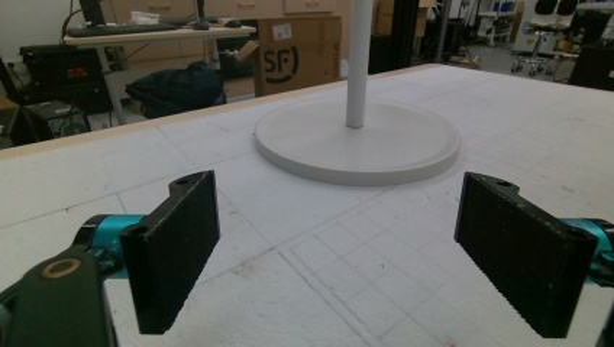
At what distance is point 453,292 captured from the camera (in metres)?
0.157

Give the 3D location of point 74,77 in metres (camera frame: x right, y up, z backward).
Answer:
(-1.739, 0.720, -2.340)

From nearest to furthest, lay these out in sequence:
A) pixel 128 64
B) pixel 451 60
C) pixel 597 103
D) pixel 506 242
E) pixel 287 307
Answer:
pixel 506 242, pixel 287 307, pixel 597 103, pixel 128 64, pixel 451 60

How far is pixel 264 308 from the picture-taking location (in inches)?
5.92

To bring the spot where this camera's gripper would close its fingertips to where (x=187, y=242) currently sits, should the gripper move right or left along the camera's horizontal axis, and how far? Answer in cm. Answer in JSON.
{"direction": "left", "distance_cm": 4.3}

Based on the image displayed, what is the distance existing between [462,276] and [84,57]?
2.921 meters

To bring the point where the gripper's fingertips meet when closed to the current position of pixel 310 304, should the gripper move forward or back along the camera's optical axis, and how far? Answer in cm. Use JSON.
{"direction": "forward", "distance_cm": 4.0}

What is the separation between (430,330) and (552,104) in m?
0.449

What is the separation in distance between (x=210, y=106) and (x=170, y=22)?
897 millimetres

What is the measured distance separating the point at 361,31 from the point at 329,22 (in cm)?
190.9

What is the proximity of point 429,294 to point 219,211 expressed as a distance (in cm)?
14.2

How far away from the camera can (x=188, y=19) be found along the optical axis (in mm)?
1763

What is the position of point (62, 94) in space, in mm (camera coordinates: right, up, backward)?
(-1772, 571, -2270)

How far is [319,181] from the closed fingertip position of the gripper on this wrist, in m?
0.143

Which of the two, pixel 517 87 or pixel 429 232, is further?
pixel 517 87

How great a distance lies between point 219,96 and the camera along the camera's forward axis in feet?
3.940

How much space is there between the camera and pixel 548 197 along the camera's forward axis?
0.765 ft

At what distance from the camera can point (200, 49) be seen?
2.144 meters

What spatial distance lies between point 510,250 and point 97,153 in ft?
1.119

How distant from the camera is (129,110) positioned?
191.8 centimetres

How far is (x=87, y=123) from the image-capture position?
1.432 meters

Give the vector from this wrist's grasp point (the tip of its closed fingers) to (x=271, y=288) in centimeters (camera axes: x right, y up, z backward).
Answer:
(-2.8, -5.3, -4.8)

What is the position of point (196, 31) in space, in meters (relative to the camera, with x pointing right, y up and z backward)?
(-0.548, 0.712, -1.564)

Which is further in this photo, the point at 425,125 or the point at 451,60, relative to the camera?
the point at 451,60

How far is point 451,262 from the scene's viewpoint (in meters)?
0.176

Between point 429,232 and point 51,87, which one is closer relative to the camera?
point 429,232

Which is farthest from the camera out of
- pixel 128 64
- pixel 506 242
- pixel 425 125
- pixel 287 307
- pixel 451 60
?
pixel 451 60
